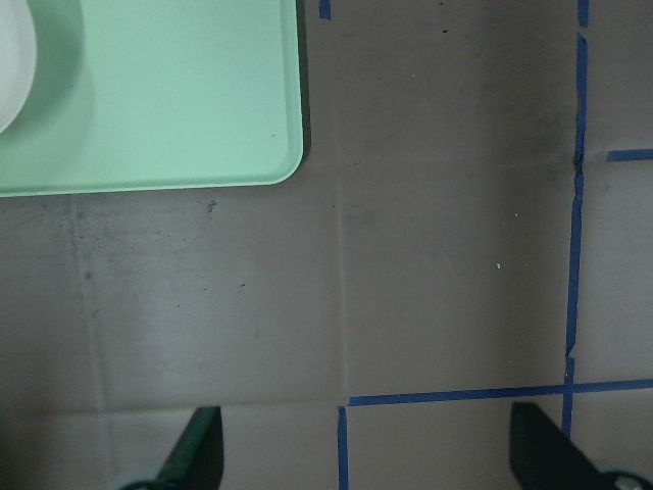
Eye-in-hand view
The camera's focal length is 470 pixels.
Compute the distance along the gripper's forward axis from the finger tips to the rectangular mint-green tray seen at column 157, row 94.
That'd be 28.5cm.
How far is the rectangular mint-green tray seen at column 157, row 94 laterally from where the fingertips are?
It's 16.9cm to the left.
How big a vertical shift, in the gripper's frame, aims the gripper at the rectangular mint-green tray seen at column 157, row 94?
16.7cm up relative to the gripper axis.
